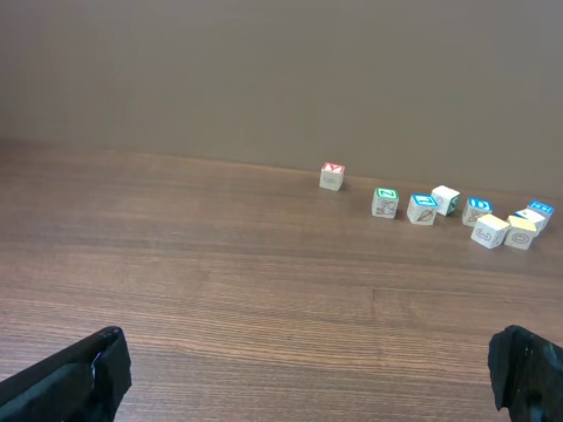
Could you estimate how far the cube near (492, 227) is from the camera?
Roughly 47.4 cm from the viewpoint.

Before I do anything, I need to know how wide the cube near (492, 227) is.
The cube near (492, 227): about 3.8 cm.

